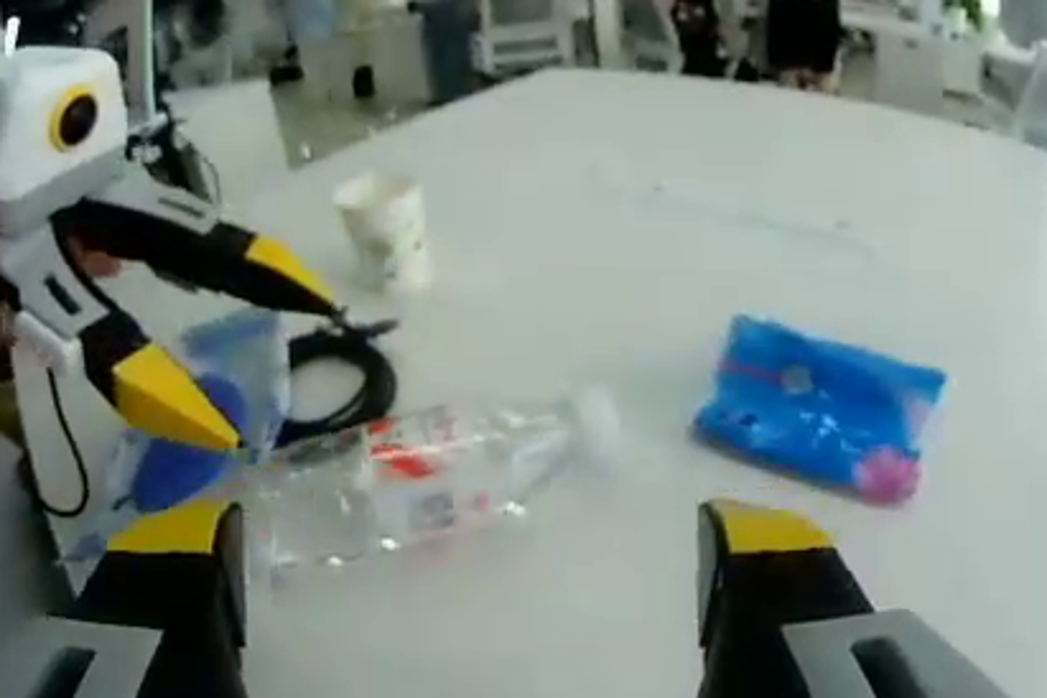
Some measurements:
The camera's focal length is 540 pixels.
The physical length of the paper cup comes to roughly four inches.
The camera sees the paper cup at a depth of sixteen inches.
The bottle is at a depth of eight inches.
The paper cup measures two inches across.
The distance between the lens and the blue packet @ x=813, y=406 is nine inches.
